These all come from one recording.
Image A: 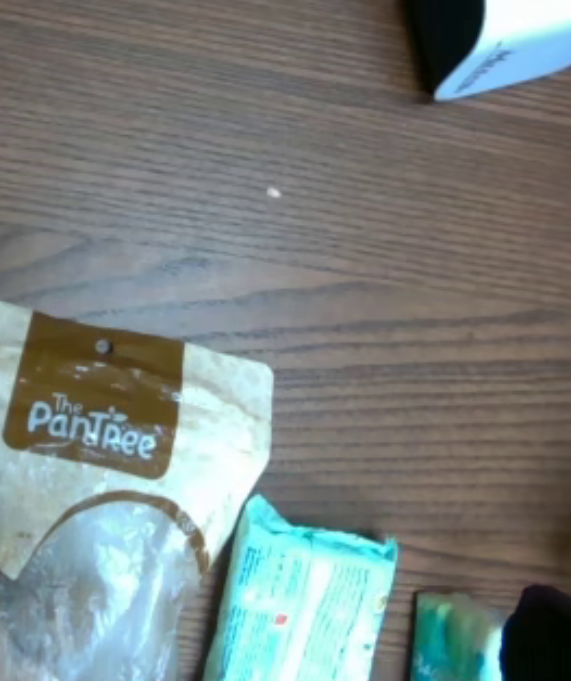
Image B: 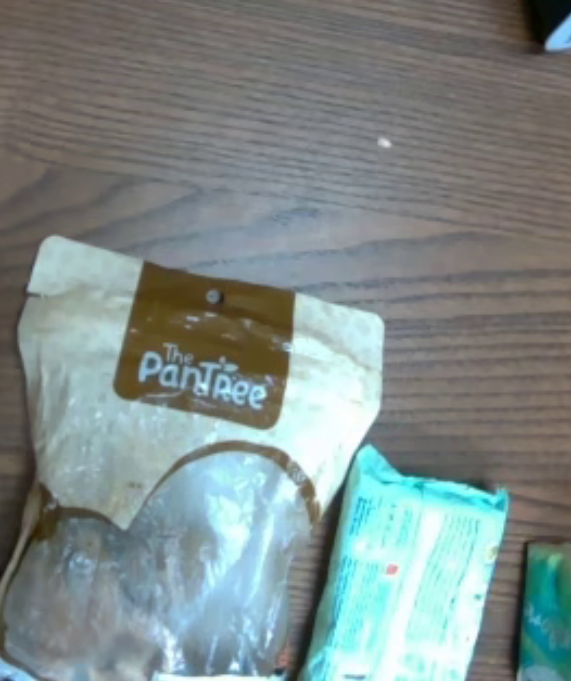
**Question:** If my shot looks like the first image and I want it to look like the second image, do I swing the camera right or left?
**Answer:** Left

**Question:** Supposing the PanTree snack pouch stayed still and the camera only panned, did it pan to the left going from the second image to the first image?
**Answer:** No

